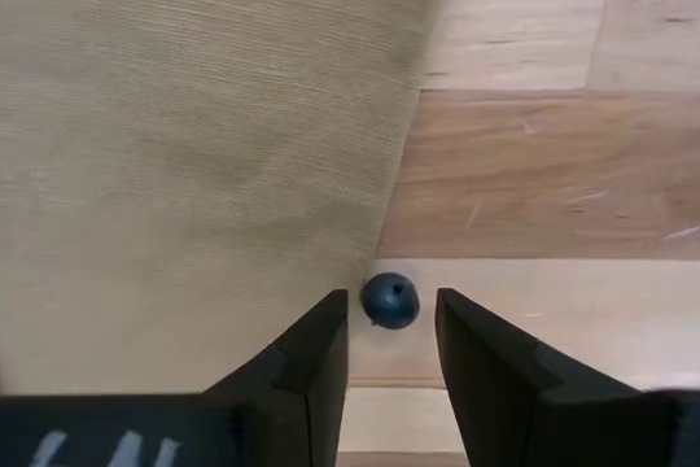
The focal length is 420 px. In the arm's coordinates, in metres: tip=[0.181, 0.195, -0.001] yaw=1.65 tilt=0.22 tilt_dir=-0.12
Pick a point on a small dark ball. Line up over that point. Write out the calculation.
Small dark ball: pixel (389, 291)
Where the gripper would land: (398, 299)
Gap right in the image ≈ -0.002 m
Gap up in the image ≈ 0.001 m
Image right, in the arm's axes = (cos(yaw), sin(yaw)) = (cos(1.65), sin(1.65)) = (-0.079, 0.997)
Image up, in the arm's axes = (-sin(yaw), cos(yaw)) = (-0.997, -0.079)
Move = gap right * image right + gap up * image up = -0.002 * (-0.079, 0.997) + 0.001 * (-0.997, -0.079) = (-0.001, -0.002) m
New position = tip + move = (0.181, 0.195) + (-0.001, -0.002) = (0.180, 0.193) m
Distance to move = sqrt((-0.001)^2 + (-0.002)^2) = 0.002 m
Lined up before the move (within 0.02 m)? 0.002 < 0.02, so yes
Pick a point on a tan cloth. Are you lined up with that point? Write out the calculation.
Tan cloth: pixel (170, 131)
Where the gripper would land: (398, 299)
Gap right in the image ≈ -0.054 m
Gap up in the image ≈ 0.042 m
Image right, in the arm's axes = (cos(yaw), sin(yaw)) = (cos(1.65), sin(1.65)) = (-0.079, 0.997)
Image up, in the arm's axes = (-sin(yaw), cos(yaw)) = (-0.997, -0.079)
Move = gap right * image right + gap up * image up = -0.054 * (-0.079, 0.997) + 0.042 * (-0.997, -0.079) = (-0.038, -0.057) m
New position = tip + move = (0.181, 0.195) + (-0.038, -0.057) = (0.143, 0.138) m
Distance to move = sqrt((-0.038)^2 + (-0.057)^2) = 0.069 m
Lined up (within 0.02 m)? 0.069 >= 0.02, so no
